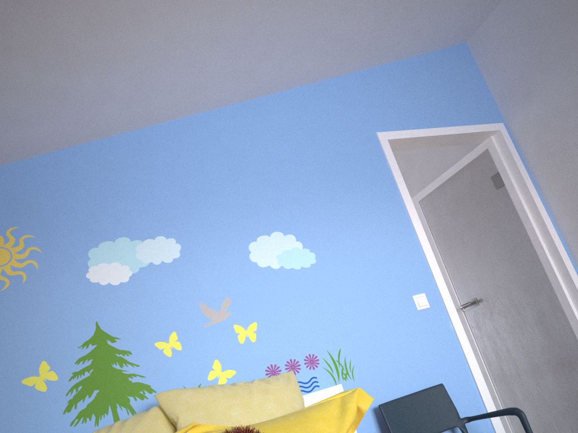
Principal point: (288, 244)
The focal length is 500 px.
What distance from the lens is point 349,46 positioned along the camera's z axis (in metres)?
2.82

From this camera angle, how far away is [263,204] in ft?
8.38

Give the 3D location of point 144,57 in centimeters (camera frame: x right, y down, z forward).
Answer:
(-59, -76, 205)

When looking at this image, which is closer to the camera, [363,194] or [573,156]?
[363,194]

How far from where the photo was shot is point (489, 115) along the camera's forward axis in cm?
340

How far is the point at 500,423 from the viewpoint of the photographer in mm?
2502

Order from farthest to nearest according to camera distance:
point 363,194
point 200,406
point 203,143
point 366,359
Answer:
point 363,194, point 203,143, point 366,359, point 200,406

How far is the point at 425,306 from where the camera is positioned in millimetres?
2631

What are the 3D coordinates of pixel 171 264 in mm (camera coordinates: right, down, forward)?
(-534, 95, 2278)

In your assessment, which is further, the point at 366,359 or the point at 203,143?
the point at 203,143

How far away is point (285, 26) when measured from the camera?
234 centimetres

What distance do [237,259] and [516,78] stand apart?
2.29 m

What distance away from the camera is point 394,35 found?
2.97m

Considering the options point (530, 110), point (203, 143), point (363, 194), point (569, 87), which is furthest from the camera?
point (530, 110)

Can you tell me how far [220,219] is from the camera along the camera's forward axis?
245 cm

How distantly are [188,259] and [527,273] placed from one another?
2.28 metres

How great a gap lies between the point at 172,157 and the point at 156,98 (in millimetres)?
294

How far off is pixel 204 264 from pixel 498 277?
2.22 m

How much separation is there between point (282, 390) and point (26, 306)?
42.7 inches

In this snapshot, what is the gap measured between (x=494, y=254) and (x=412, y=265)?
1.13 meters

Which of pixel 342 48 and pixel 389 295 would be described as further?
pixel 342 48

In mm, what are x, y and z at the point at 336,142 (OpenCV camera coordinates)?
(271, -581, 2870)

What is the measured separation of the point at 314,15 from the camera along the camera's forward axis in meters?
2.38
